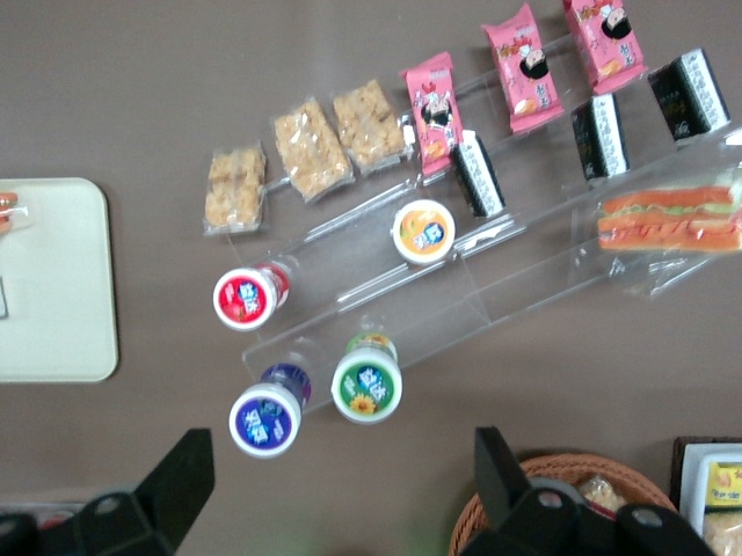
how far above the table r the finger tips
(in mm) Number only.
419
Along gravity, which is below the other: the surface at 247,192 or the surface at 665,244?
surface at 247,192
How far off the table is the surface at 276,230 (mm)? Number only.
0
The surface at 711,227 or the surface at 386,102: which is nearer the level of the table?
surface at 386,102
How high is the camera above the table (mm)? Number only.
567
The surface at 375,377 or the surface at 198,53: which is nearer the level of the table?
surface at 198,53
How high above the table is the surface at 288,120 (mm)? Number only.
23
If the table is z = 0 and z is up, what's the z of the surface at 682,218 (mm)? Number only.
221
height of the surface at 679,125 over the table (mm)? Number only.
112
